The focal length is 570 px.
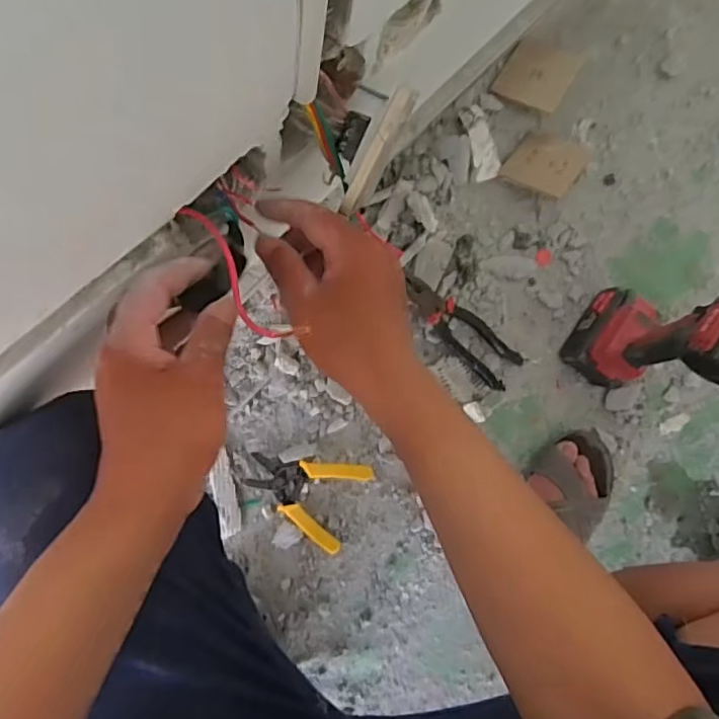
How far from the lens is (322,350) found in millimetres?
329

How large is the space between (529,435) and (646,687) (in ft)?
1.572

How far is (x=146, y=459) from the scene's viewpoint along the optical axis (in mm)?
284

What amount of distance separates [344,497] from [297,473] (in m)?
0.069

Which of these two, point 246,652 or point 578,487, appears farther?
point 578,487

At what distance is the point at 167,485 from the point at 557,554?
20.1cm

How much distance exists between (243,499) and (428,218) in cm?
40.6

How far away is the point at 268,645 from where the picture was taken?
394 mm

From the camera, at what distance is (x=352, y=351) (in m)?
0.325

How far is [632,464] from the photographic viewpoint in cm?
75.7

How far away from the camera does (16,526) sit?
0.311m

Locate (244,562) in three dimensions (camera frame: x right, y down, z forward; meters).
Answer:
(-0.139, 0.246, 0.693)

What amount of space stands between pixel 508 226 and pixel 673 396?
1.044 ft

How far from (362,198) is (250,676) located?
31.5 cm

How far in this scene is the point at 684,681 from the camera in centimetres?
27.8

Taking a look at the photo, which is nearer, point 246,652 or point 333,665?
point 246,652

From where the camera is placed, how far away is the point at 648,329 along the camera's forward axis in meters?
0.660

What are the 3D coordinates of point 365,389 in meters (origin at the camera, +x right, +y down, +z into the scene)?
(0.003, 0.017, 0.331)

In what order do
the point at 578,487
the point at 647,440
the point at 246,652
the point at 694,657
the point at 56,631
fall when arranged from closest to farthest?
the point at 56,631
the point at 694,657
the point at 246,652
the point at 578,487
the point at 647,440

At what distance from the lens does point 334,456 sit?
70.6 cm

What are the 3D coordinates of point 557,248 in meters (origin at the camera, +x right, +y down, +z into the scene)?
(0.261, -0.146, 0.754)

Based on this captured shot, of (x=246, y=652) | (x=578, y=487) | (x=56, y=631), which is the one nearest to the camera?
(x=56, y=631)

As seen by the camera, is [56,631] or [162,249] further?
[162,249]
